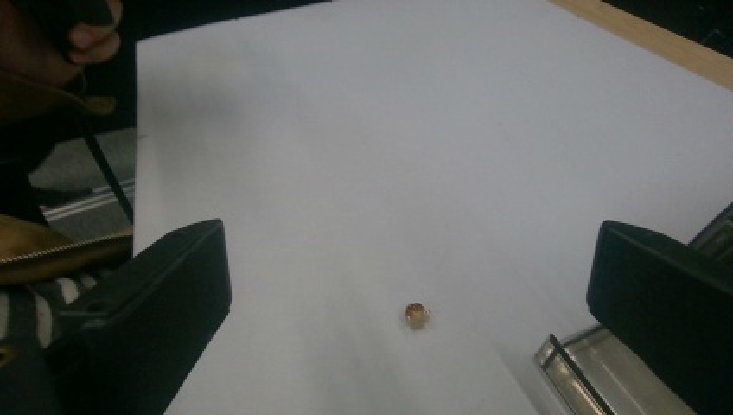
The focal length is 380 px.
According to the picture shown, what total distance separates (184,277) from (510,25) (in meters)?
0.484

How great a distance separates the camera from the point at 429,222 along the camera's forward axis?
0.254 m

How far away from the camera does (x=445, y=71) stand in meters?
0.383

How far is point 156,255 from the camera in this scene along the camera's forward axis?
0.238 feet

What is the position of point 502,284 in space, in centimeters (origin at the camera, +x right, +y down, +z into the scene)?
(8.0, 4.5, 22.1)

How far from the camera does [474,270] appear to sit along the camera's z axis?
22.8 centimetres

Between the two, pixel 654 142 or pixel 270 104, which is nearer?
pixel 654 142

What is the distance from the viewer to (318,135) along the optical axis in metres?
0.324

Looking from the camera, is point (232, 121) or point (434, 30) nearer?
point (232, 121)

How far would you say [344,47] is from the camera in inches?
16.92

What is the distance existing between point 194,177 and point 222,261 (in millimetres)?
241

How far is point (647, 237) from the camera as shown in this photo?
75mm

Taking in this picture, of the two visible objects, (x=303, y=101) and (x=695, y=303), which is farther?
(x=303, y=101)

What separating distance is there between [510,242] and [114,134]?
155.9cm

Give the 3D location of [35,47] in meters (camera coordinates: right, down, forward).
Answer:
(-0.258, -0.125, 0.292)

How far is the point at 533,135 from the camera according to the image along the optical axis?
307 millimetres

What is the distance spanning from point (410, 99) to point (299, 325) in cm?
23.3
